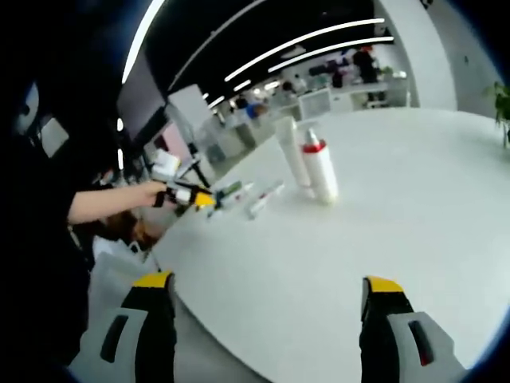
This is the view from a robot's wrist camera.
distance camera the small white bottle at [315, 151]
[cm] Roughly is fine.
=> 28 centimeters
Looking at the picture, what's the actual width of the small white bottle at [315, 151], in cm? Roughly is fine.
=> 5 centimeters
